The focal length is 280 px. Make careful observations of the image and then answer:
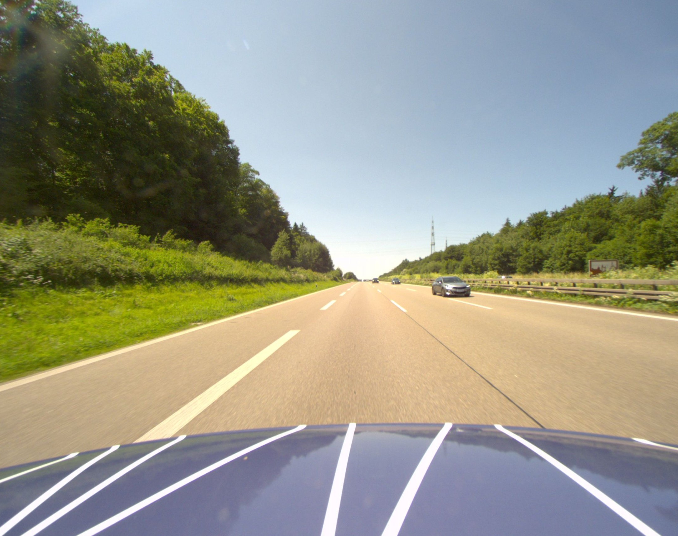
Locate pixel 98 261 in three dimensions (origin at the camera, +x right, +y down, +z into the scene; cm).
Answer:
(-1134, -24, 1408)

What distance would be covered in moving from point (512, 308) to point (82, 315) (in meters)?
17.3

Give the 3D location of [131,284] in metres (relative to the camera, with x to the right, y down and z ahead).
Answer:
(-10.62, 0.90, 15.18)

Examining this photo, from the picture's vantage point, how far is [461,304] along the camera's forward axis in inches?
602

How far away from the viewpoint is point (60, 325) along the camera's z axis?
31.5ft

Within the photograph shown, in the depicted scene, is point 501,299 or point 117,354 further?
point 501,299

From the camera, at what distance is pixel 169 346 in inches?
307

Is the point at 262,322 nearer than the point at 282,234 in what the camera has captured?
Yes

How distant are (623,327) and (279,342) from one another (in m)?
9.84

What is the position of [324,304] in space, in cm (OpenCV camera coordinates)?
(-87, 240, 1842)

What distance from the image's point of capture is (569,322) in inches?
348

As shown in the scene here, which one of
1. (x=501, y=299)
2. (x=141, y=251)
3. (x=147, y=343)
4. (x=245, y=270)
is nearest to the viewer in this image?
(x=147, y=343)

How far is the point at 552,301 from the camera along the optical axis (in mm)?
14499

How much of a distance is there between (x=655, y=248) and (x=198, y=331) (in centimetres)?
5443

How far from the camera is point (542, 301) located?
14935 millimetres

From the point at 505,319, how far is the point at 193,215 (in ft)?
139

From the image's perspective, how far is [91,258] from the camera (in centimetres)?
1367

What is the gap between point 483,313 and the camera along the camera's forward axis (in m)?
11.7

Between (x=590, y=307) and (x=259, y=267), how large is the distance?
33539mm

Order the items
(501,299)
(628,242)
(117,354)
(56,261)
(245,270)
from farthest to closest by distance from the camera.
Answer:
(628,242), (245,270), (501,299), (56,261), (117,354)

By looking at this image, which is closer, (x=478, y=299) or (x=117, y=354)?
(x=117, y=354)

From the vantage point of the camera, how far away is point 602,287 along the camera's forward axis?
12805mm

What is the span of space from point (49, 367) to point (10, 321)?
4411 mm
